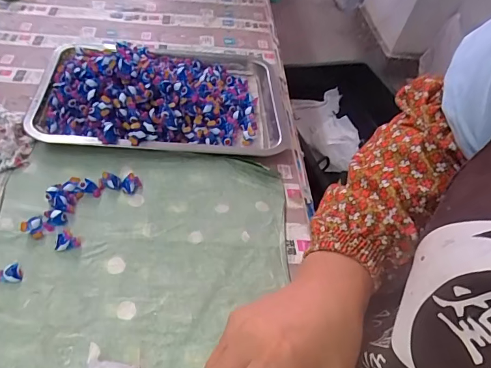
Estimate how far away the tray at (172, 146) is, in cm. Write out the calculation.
Edges: (28, 107), (288, 123)
Actual size ≈ 33.3 cm
Apparent size = sqrt((288 - 28)^2 + (123 - 107)^2) = 260 px
Focal length ≈ 380 px
Depth = focal length * actual size / apparent size = 380 * 33.3 / 260 = 48.7 cm
